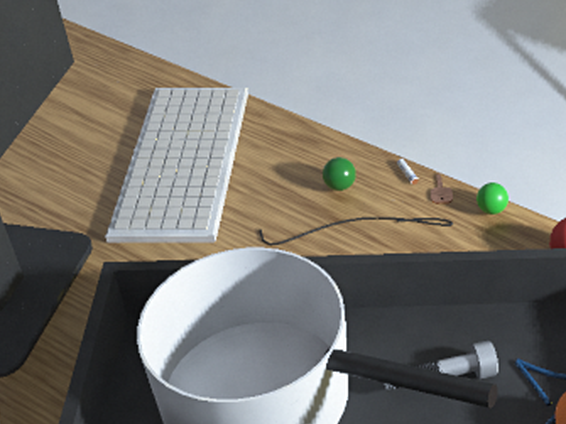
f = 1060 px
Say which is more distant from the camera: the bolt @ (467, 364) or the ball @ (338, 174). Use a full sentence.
As for the bolt @ (467, 364) and the ball @ (338, 174), the farther away is the ball.

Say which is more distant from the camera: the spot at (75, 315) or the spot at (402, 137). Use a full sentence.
As for the spot at (75, 315) and the spot at (402, 137), the farther away is the spot at (402, 137).

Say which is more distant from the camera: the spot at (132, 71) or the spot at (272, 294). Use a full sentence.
As for the spot at (132, 71) and the spot at (272, 294), the farther away is the spot at (132, 71).

